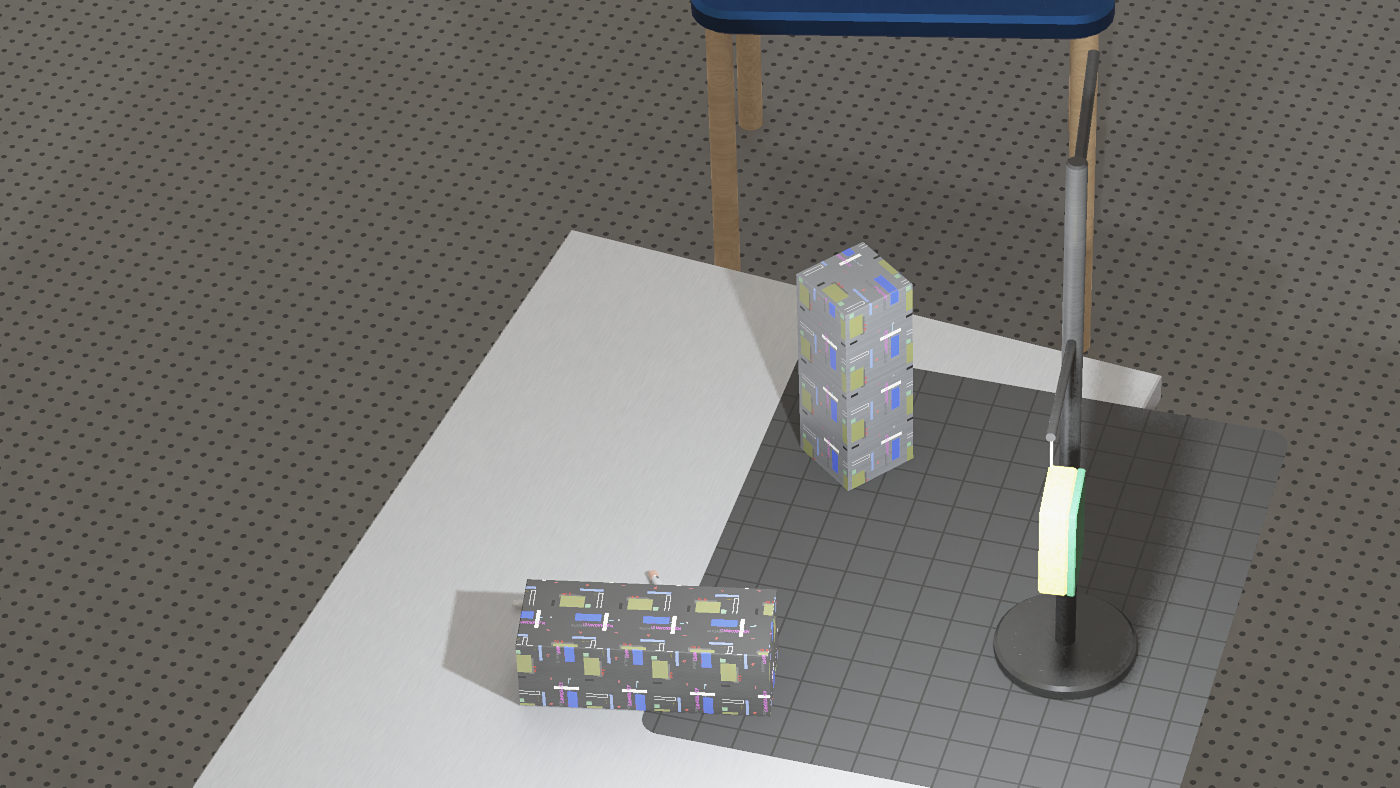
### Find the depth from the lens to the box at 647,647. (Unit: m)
3.88

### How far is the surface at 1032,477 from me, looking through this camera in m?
4.12

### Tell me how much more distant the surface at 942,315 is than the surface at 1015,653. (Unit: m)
1.36

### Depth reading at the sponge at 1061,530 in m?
3.61

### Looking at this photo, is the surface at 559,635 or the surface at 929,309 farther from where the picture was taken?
surface at 929,309

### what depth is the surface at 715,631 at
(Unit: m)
3.89

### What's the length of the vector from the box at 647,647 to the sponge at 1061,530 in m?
0.43

